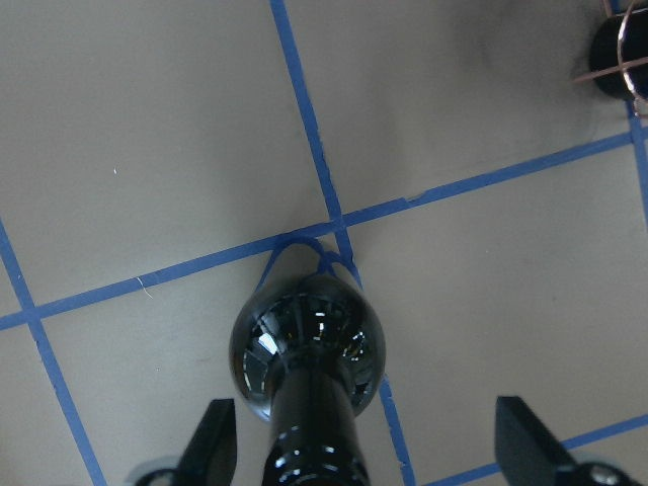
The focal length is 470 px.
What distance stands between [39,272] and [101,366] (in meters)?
0.084

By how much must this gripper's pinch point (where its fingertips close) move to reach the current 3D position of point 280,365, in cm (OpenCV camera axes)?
(-3.1, -1.0, 2.4)

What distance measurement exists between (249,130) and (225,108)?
23mm

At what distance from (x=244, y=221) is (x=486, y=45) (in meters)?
0.223

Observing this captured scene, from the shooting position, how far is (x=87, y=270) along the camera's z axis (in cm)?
35.0

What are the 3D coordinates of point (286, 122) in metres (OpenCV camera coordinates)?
(-0.031, -0.088, 0.344)

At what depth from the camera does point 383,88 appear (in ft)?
1.134

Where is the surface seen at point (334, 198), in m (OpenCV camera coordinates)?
(0.005, -0.033, 0.355)

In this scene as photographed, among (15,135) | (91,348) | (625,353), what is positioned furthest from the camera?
(625,353)

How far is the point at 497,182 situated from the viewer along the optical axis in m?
0.362

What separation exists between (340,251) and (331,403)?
0.719 ft

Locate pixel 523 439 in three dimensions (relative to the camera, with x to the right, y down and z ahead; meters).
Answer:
(0.051, 0.052, 0.122)

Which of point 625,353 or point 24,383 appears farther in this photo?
point 625,353

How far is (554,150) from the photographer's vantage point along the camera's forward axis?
0.362 m

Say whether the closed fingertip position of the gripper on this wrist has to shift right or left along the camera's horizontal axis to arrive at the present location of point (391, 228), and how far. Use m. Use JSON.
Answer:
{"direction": "right", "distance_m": 0.037}

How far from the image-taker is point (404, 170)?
1.167ft

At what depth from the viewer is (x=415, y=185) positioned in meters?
0.358

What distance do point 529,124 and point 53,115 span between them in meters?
0.350

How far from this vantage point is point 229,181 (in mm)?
348

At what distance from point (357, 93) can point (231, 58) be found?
94 millimetres

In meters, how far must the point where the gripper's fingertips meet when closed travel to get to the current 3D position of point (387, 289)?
0.212

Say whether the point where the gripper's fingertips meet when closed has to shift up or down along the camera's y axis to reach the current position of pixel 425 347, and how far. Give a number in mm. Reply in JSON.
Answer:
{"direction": "down", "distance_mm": 27}

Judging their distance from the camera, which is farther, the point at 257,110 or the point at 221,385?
the point at 221,385

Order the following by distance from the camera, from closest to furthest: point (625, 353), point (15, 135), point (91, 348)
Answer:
point (15, 135) → point (91, 348) → point (625, 353)

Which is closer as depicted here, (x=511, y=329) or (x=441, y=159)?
(x=441, y=159)

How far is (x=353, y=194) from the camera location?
1.167 ft

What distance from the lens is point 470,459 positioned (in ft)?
1.296
